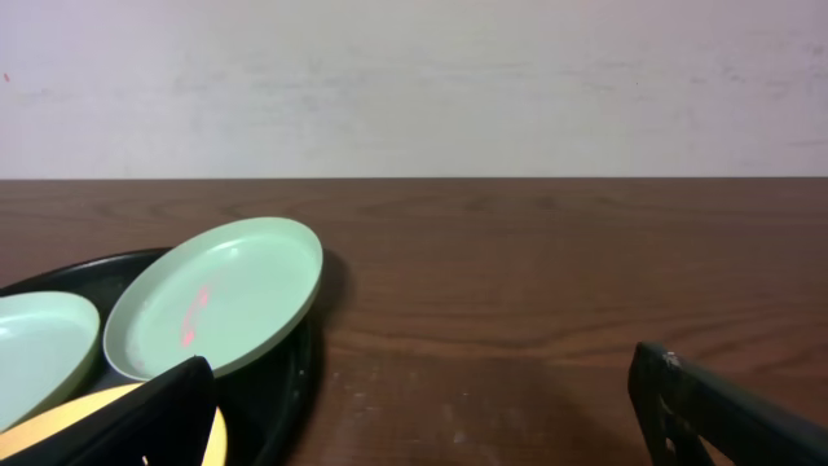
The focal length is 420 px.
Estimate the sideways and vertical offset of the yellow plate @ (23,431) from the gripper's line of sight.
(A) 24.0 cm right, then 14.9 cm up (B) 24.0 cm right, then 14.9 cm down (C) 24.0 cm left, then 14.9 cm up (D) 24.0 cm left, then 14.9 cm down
D
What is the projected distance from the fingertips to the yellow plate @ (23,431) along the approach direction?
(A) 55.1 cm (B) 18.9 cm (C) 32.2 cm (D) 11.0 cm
D
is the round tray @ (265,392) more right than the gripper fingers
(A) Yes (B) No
B
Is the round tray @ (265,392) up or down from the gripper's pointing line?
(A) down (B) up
A
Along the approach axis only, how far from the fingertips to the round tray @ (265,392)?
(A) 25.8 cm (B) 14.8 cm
B
